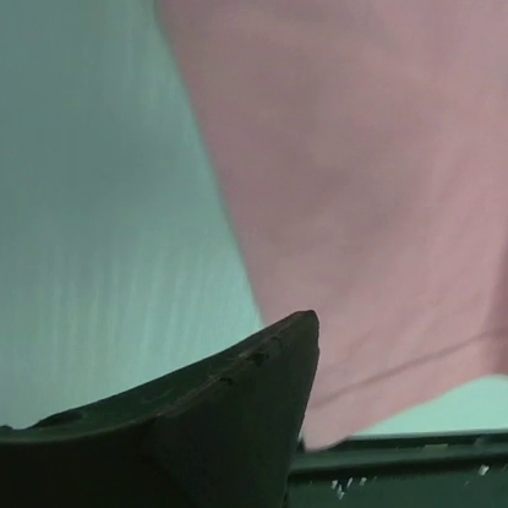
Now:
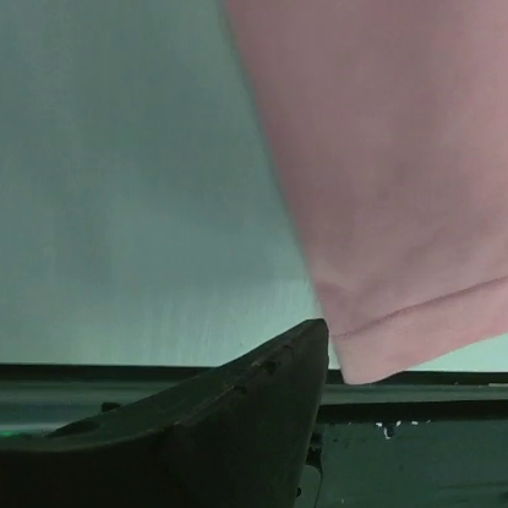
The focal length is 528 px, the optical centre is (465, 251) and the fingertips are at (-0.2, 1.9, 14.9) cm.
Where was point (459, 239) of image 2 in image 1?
[387, 332]
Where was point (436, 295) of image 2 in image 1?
[373, 374]
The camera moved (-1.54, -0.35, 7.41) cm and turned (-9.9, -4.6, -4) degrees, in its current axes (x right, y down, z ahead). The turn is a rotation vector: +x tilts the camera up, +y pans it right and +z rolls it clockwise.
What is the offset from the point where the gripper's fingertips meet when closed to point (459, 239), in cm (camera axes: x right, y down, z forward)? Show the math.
Match in image 1: (387, 332)
Lens distortion: small
With the camera's turn undone = (387, 332) rotated by (9.9, 4.6, 4) degrees = (428, 236)
Shift in x = 428 - 459 = -31 px
Pixels from centre = 428 - 465 = -37 px
Depth = (focal length * move right - pixels from centre * move ahead) / shift = (528 * (-1.54) - (-37) * 7.41) / (-31) = (-813.12 - (-274.17)) / (-31) = -538.95 / (-31) = 17.4 cm
Right of the camera = (x - centre x) * depth / focal length = (459 - 465) * 17.4 / 528 = -0.2 cm
Down from the camera = (y - centre y) * depth / focal length = (239 - 251) * 17.4 / 528 = -0.4 cm
From the fingertips = (right, down, depth) - fingertips = (-0.2, -0.4, 17.4) - (-0.2, 1.9, 14.9) = (0.0, -2.3, 2.5) cm
Between the fingers? no
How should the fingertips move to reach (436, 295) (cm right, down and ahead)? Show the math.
Match in image 1: (373, 374)
Lens distortion: small
With the camera's turn undone = (373, 374) rotated by (9.9, 4.6, 4) degrees = (413, 275)
Shift in x = 413 - 436 = -23 px
Pixels from centre = 413 - 465 = -52 px
Depth = (focal length * move right - pixels from centre * move ahead) / shift = (528 * (-1.54) - (-52) * 7.41) / (-23) = (-813.12 - (-385.32)) / (-23) = -427.8 / (-23) = 18.6 cm
Right of the camera = (x - centre x) * depth / focal length = (436 - 465) * 18.6 / 528 = -1.0 cm
Down from the camera = (y - centre y) * depth / focal length = (295 - 251) * 18.6 / 528 = 1.6 cm
From the fingertips = (right, down, depth) - fingertips = (-1.0, 1.6, 18.6) - (-0.2, 1.9, 14.9) = (-0.8, -0.3, 3.7) cm
Between the fingers? no
